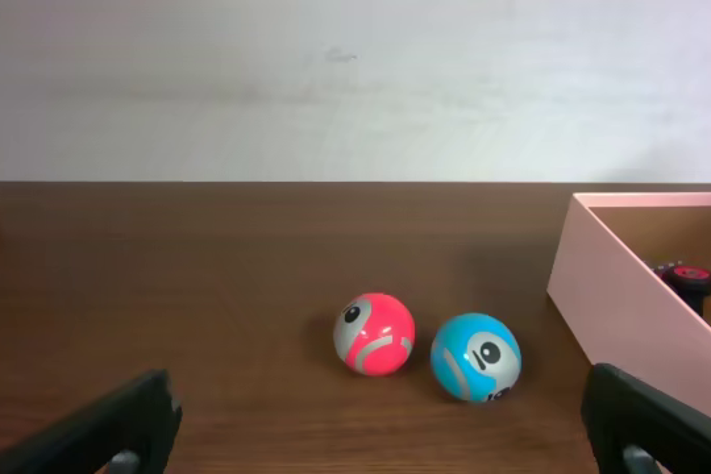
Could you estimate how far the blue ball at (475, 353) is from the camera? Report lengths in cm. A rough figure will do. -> Looking through the camera, the blue ball at (475, 353) is about 27 cm away.
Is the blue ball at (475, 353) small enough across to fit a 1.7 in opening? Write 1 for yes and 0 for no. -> 0
